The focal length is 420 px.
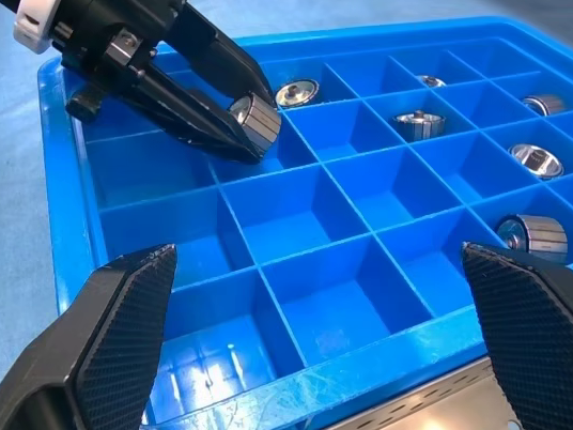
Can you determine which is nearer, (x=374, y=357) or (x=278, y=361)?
(x=374, y=357)

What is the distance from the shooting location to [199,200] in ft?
0.680

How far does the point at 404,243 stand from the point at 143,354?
16.3cm

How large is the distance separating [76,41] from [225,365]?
150 mm

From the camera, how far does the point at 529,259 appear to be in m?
0.084

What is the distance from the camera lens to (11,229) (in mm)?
231

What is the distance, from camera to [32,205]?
24.4cm

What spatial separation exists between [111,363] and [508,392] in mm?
77

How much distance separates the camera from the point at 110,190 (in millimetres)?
242

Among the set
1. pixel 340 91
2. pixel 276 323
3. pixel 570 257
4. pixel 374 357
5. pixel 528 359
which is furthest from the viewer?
pixel 340 91

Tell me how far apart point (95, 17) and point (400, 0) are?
51.1cm

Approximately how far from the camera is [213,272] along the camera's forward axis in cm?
21.5

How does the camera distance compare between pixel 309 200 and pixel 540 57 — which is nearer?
pixel 309 200

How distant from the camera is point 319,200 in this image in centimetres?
23.7

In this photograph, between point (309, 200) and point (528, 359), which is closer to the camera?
point (528, 359)

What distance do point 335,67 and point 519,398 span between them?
0.257 metres

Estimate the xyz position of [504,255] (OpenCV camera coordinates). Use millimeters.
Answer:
(46, 8, 90)

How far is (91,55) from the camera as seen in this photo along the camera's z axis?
0.170 meters

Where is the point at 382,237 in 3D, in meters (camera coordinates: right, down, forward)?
(0.045, 0.011, 0.204)

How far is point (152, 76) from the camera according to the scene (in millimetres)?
181

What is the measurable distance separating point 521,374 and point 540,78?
30.5 centimetres

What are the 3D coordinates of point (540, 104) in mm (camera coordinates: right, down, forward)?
(175, -77, 295)

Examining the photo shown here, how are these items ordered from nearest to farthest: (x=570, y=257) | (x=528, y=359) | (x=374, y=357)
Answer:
(x=528, y=359), (x=374, y=357), (x=570, y=257)
